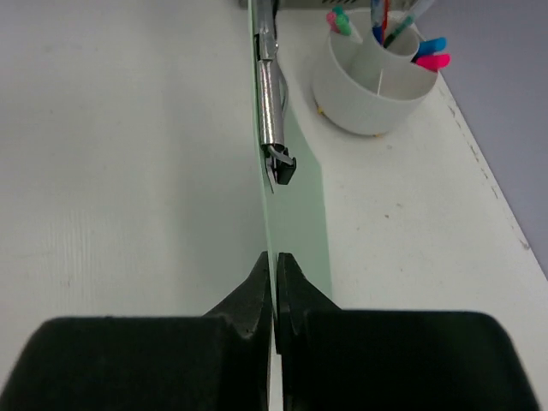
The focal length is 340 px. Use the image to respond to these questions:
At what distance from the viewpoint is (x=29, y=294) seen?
1.046 feet

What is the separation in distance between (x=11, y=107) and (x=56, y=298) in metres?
0.230

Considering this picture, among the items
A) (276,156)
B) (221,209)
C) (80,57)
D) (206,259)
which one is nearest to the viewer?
(276,156)

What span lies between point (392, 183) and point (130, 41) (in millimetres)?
404

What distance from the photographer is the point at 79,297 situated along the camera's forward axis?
0.327 meters

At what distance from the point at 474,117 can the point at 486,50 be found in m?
0.095

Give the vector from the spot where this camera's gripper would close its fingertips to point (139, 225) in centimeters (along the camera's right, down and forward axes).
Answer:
(-14.8, -0.4, 21.6)

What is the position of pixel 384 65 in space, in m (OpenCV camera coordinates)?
(0.127, -0.169, 0.397)

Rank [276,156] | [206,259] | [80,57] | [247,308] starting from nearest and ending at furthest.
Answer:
[247,308], [276,156], [206,259], [80,57]

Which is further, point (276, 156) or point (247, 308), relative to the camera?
point (276, 156)

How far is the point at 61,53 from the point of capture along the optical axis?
0.421m

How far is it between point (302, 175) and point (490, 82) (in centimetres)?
32.2

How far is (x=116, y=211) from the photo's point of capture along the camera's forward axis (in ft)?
1.197

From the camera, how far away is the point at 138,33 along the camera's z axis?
458mm

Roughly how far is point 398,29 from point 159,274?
397mm

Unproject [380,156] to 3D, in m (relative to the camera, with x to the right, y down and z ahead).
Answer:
(0.144, -0.073, 0.472)

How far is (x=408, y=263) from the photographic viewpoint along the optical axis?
0.420 metres

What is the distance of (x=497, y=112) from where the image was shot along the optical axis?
19.21 inches

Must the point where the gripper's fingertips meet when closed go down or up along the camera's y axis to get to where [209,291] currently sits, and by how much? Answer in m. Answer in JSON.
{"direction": "down", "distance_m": 0.065}

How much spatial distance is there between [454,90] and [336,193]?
0.298 meters

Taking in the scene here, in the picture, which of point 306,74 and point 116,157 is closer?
point 116,157

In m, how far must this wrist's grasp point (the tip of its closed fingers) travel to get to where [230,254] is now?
0.234

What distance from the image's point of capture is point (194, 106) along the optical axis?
0.435 metres

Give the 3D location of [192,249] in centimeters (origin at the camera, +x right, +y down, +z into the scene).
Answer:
(-9.4, 4.6, 36.8)

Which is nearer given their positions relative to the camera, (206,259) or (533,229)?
(206,259)

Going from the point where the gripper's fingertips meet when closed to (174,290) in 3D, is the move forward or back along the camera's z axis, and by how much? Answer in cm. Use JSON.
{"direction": "forward", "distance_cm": 20.0}

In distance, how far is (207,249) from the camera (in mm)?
372
